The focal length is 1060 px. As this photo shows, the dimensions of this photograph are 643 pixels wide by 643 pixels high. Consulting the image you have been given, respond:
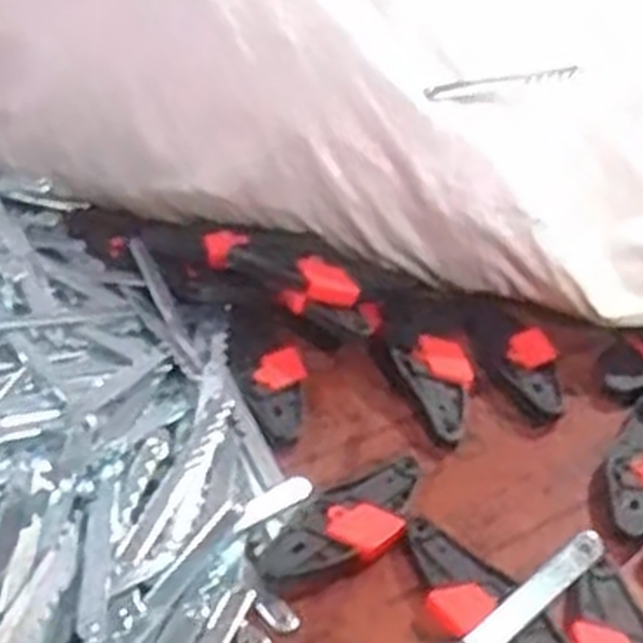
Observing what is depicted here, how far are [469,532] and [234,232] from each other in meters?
0.271

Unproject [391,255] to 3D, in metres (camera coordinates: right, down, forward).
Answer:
(0.048, -0.046, 0.734)

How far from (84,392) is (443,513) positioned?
0.217m

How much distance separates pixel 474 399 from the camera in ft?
2.223

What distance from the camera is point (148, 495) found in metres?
0.567

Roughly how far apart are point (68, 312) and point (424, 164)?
251 millimetres

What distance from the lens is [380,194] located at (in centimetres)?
71.0

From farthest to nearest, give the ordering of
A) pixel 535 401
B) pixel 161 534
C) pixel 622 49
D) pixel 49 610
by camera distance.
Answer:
pixel 622 49
pixel 535 401
pixel 161 534
pixel 49 610

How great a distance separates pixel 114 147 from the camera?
2.417 feet

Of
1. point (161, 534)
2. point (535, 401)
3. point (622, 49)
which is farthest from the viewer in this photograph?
point (622, 49)

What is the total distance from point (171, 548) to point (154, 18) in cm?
36.8

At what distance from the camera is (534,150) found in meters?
0.727

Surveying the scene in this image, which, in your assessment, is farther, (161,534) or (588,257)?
(588,257)

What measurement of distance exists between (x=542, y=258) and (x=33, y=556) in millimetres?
378

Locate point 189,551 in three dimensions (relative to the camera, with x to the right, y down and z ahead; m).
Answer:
(-0.069, 0.119, 0.548)

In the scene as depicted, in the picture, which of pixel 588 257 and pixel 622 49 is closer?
pixel 588 257

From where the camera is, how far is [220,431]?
0.624 metres

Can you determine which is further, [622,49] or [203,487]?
[622,49]

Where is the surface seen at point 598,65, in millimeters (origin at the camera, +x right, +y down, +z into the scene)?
(207, -192, 801)

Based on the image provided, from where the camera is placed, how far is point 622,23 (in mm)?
819

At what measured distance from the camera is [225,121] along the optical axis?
73.5cm

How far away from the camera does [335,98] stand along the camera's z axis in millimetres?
697

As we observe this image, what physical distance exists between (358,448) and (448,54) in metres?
0.306
